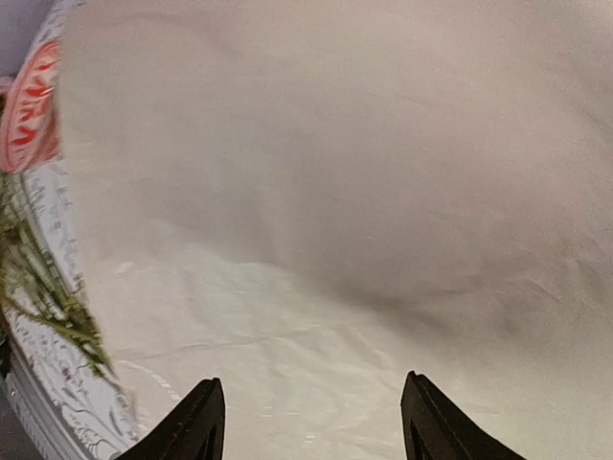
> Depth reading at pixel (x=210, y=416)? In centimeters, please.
Approximately 7.8 cm.
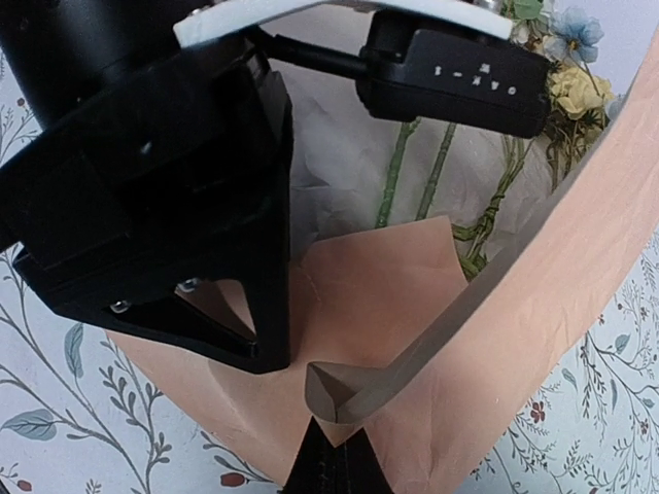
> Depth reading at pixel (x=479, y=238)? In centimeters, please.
Approximately 19.6 cm.
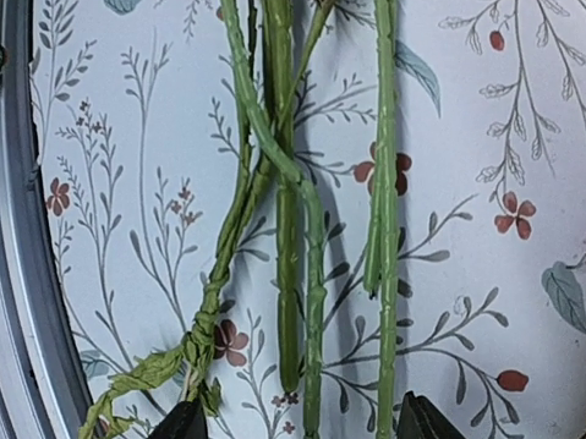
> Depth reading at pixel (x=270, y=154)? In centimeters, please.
Approximately 12.7 cm.
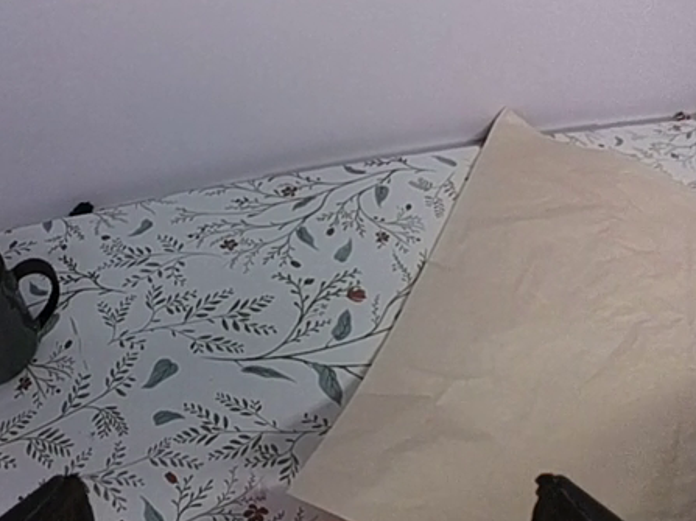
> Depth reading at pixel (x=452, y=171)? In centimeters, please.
Approximately 57.4 cm.
